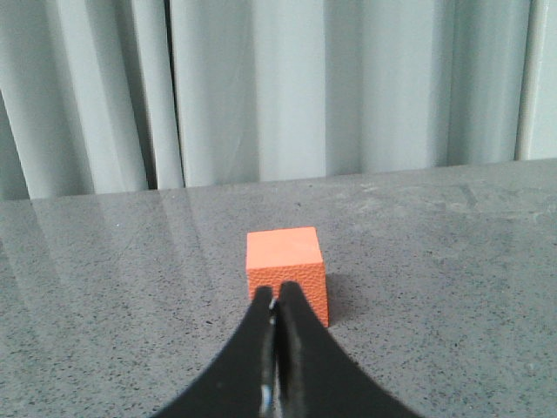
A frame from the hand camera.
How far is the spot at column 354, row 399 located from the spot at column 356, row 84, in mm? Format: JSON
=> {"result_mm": 639}
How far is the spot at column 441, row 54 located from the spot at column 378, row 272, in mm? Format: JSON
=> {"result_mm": 382}
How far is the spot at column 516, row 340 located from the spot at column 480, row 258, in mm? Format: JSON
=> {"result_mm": 119}
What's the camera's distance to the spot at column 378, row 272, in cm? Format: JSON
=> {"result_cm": 40.8}
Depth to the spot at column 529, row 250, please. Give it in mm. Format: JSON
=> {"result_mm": 420}
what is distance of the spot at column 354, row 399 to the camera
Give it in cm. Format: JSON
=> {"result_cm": 6.3}
